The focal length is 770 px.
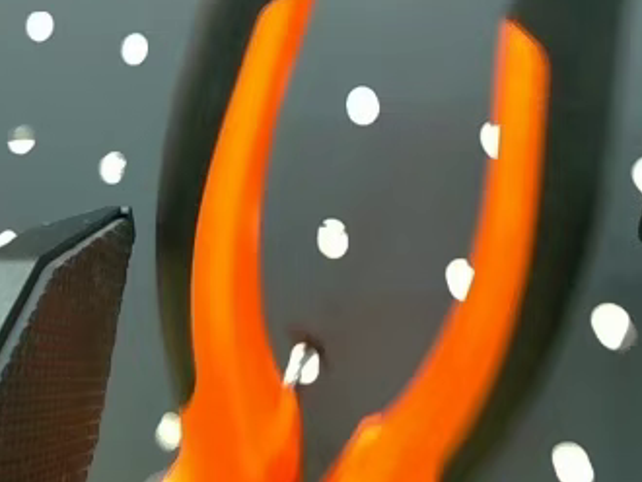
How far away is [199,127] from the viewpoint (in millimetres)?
88

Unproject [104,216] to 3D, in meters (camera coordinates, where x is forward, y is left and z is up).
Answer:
(0.089, 0.025, 0.003)

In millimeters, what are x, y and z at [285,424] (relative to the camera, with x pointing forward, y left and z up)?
(99, 5, -23)

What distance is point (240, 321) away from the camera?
9.0cm

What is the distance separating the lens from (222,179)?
0.285ft

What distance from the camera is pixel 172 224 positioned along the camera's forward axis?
0.304 feet

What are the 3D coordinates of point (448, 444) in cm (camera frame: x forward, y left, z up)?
(9.3, -1.5, -2.4)

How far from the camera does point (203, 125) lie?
0.087 meters

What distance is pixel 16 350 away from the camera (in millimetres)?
68

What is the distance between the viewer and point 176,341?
0.095 m

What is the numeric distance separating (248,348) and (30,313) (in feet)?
0.091

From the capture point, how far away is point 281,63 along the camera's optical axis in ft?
0.280

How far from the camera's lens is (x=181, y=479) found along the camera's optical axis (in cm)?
9.9
